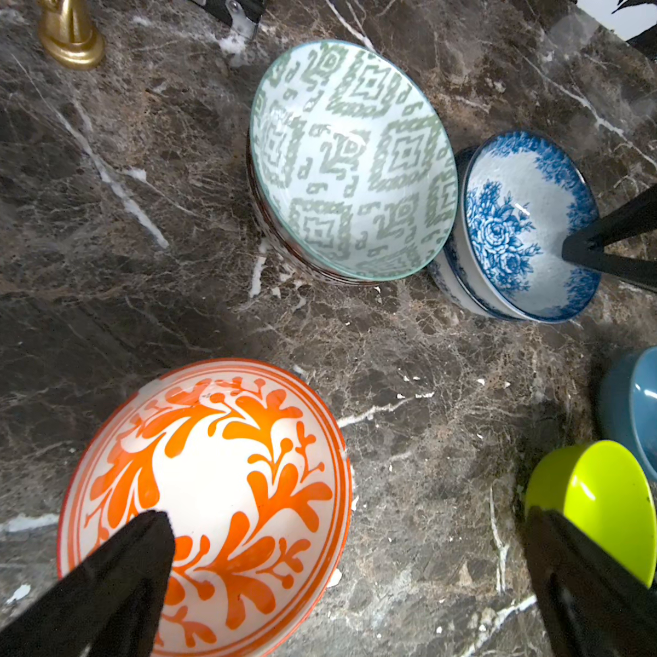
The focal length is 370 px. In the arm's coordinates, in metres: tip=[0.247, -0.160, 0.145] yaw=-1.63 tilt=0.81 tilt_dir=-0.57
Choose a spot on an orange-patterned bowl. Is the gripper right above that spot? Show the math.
Orange-patterned bowl: pixel (223, 448)
Going straight down, the gripper lands at: (248, 464)
Offset right in the picture ≈ -0.013 m
Offset up in the picture ≈ 0.008 m
Picture right, in the arm's axes = (cos(yaw), sin(yaw)) = (cos(-1.63), sin(-1.63)) = (-0.059, -0.998)
Picture up, in the arm's axes = (-sin(yaw), cos(yaw)) = (0.998, -0.059)
Move = offset right · picture right + offset up · picture up = -0.013 · (-0.059, -0.998) + 0.008 · (0.998, -0.059) = (0.009, 0.013) m
Target = tip + move = (0.247, -0.160) + (0.009, 0.013) = (0.256, -0.147) m
Distance to move = √(0.009² + 0.013²) = 0.016 m
Lined up (within 0.02 m)? 0.016 < 0.02, so yes
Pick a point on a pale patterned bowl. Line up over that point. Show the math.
Pale patterned bowl: pixel (351, 149)
Going straight down, the gripper lands at: (248, 464)
Offset right in the picture ≈ 0.048 m
Offset up in the picture ≈ 0.175 m
Picture right, in the arm's axes = (cos(yaw), sin(yaw)) = (cos(-1.63), sin(-1.63)) = (-0.059, -0.998)
Picture up, in the arm's axes = (-sin(yaw), cos(yaw)) = (0.998, -0.059)
Move = offset right · picture right + offset up · picture up = 0.048 · (-0.059, -0.998) + 0.175 · (0.998, -0.059) = (0.172, -0.058) m
Target = tip + move = (0.247, -0.160) + (0.172, -0.058) = (0.419, -0.218) m
Distance to move = √(0.172² + (-0.058)²) = 0.182 m
Already lined up (within 0.02 m)? 0.182 ≥ 0.02, so no
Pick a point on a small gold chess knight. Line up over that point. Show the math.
Small gold chess knight: pixel (74, 42)
Going straight down, the gripper lands at: (248, 464)
Offset right in the picture ≈ -0.101 m
Offset up in the picture ≈ 0.201 m
Picture right, in the arm's axes = (cos(yaw), sin(yaw)) = (cos(-1.63), sin(-1.63)) = (-0.059, -0.998)
Picture up, in the arm's axes = (-sin(yaw), cos(yaw)) = (0.998, -0.059)
Move = offset right · picture right + offset up · picture up = -0.101 · (-0.059, -0.998) + 0.201 · (0.998, -0.059) = (0.207, 0.089) m
Target = tip + move = (0.247, -0.160) + (0.207, 0.089) = (0.454, -0.071) m
Distance to move = √(0.207² + 0.089²) = 0.225 m
Already lined up (within 0.02 m)? 0.225 ≥ 0.02, so no
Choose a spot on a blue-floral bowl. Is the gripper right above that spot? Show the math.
Blue-floral bowl: pixel (526, 197)
Going straight down, the gripper lands at: (248, 464)
Offset right in the picture ≈ 0.181 m
Offset up in the picture ≈ 0.168 m
Picture right, in the arm's axes = (cos(yaw), sin(yaw)) = (cos(-1.63), sin(-1.63)) = (-0.059, -0.998)
Picture up, in the arm's axes = (-sin(yaw), cos(yaw)) = (0.998, -0.059)
Move = offset right · picture right + offset up · picture up = 0.181 · (-0.059, -0.998) + 0.168 · (0.998, -0.059) = (0.157, -0.191) m
Target = tip + move = (0.247, -0.160) + (0.157, -0.191) = (0.404, -0.351) m
Distance to move = √(0.157² + (-0.191)²) = 0.247 m
Lined up (within 0.02 m)? 0.247 ≥ 0.02, so no
